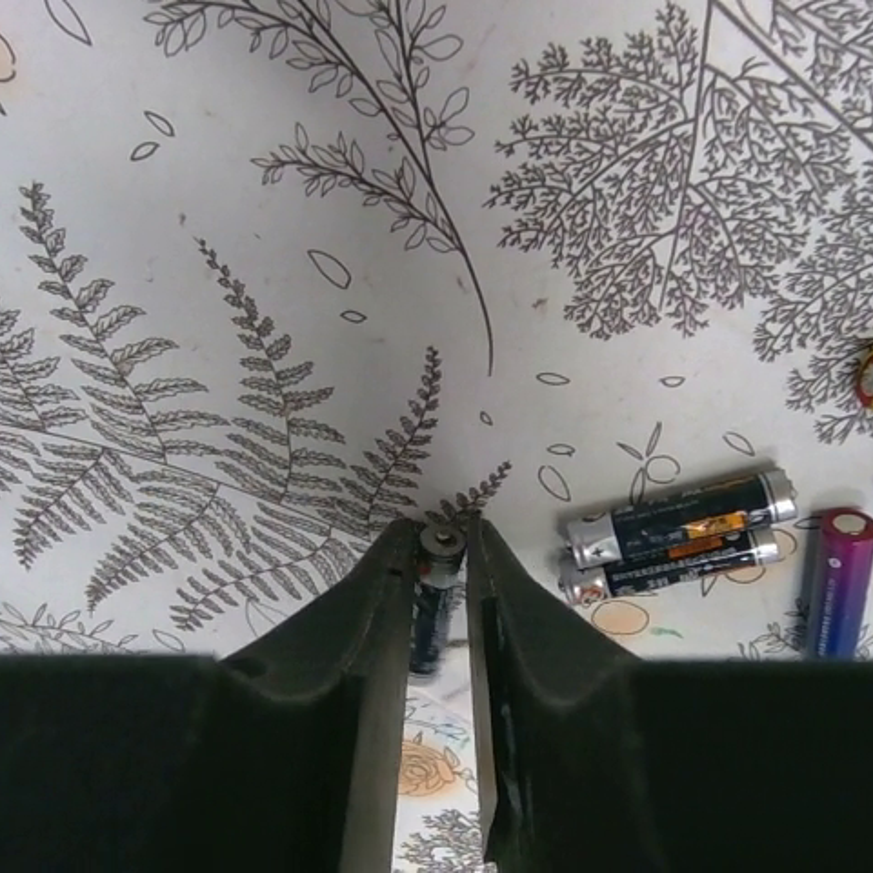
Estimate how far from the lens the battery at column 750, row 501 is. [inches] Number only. 5.2
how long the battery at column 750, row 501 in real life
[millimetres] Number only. 43
